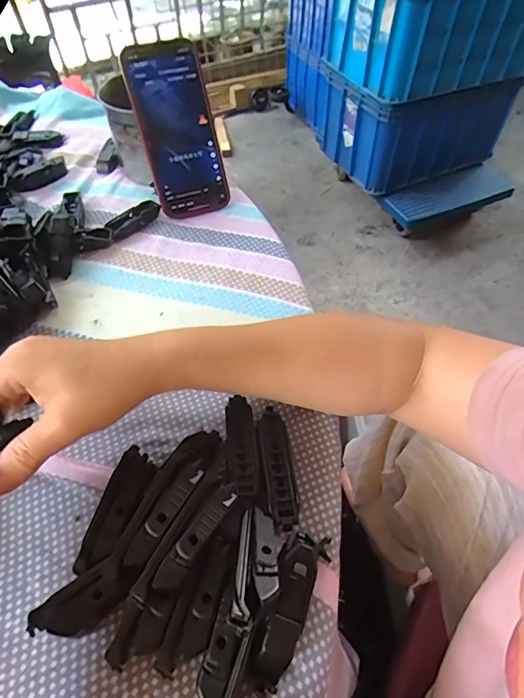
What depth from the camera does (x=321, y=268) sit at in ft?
5.275

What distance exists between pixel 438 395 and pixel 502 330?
131.9 cm

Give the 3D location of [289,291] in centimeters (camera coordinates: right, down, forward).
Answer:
(2.6, -5.4, 40.3)

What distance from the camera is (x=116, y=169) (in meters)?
0.527

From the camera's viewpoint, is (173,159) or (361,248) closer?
(173,159)

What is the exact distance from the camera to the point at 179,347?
0.258 metres

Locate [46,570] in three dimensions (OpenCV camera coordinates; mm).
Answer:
(-133, 137, 263)

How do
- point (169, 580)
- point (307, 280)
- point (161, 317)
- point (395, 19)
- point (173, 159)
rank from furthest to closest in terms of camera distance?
point (307, 280) > point (395, 19) > point (173, 159) > point (161, 317) > point (169, 580)

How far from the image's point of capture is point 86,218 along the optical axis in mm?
471

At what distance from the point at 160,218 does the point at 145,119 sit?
0.097 metres

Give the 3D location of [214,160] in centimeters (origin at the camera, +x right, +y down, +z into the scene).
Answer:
(-5.2, -20.5, 46.2)

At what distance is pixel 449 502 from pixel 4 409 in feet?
1.217

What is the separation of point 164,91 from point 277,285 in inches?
9.06

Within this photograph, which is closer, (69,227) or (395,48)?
(69,227)

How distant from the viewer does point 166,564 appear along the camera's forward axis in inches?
9.01

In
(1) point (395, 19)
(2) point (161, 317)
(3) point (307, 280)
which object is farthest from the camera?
(3) point (307, 280)

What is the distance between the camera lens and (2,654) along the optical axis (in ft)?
0.782

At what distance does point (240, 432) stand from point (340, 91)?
165.2cm

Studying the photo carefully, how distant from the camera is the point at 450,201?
5.202 feet

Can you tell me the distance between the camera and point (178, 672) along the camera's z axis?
233mm

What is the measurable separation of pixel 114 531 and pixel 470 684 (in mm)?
254

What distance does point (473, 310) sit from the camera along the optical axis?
1437 mm

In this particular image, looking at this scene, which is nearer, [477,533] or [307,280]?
[477,533]
